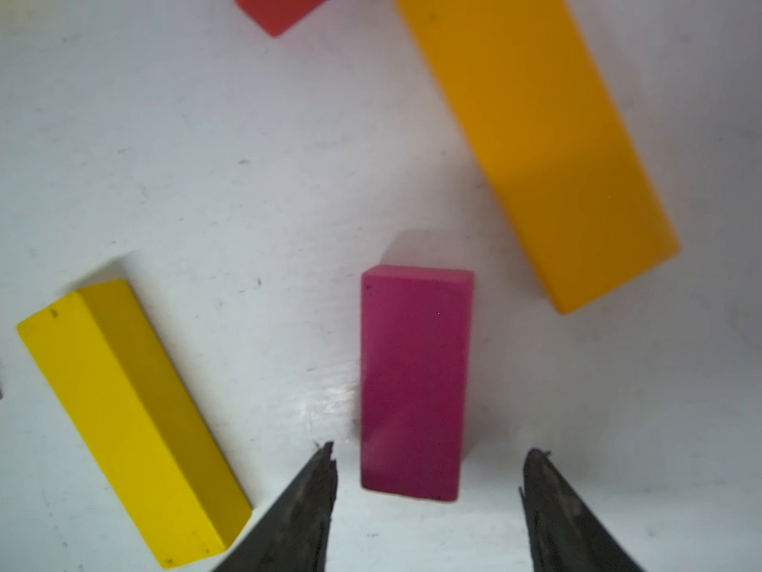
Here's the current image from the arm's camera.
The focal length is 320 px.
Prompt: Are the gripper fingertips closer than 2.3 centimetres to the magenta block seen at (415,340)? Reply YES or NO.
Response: NO.

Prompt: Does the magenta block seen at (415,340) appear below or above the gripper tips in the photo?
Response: Above.

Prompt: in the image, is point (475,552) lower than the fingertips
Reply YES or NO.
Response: YES.

